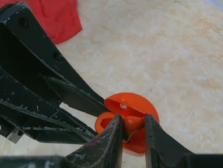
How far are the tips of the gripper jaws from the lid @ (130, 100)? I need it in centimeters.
1.4 cm
